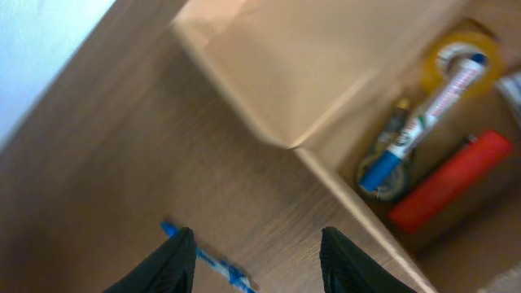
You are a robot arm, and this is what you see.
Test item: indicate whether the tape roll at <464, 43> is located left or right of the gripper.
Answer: right
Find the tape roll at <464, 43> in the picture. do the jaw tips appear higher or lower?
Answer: Lower
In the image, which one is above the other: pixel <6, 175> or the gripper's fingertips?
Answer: Pixel <6, 175>
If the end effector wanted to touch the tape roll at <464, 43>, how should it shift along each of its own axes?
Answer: 174 millimeters right, 54 millimeters up, 169 millimeters forward
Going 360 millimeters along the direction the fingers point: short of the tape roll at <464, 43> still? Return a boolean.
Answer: False
